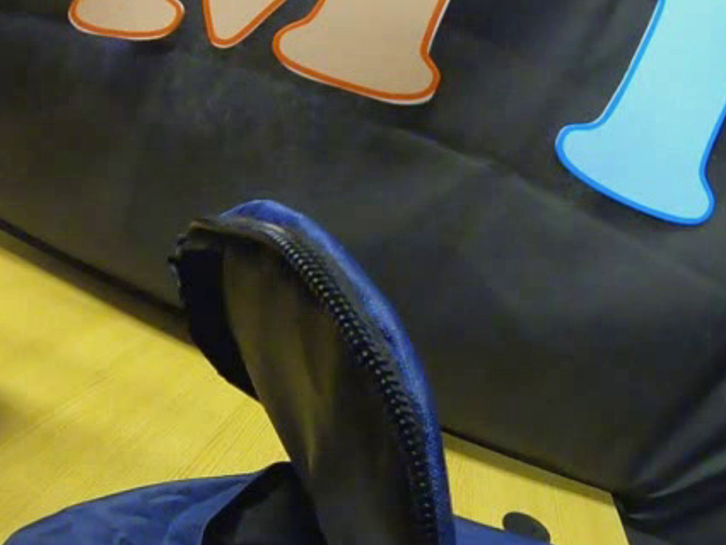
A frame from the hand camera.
The spot at column 537, row 446 or the spot at column 489, row 192: which one is farther away from the camera?
Answer:
the spot at column 537, row 446
i need the depth for the spot at column 258, row 79
(Unit: mm) A rough figure will do. Say it as you would aloud.
Answer:
four hundred seventy-one millimetres
How far away does the spot at column 212, row 142 sit from the point where this was shot? (Unit: mm) A rough figure will do. Say it as you would aloud.
Answer:
four hundred ninety-nine millimetres
Would the spot at column 569, row 197 be more than 700 millimetres from the camera in this shot?
Answer:
no
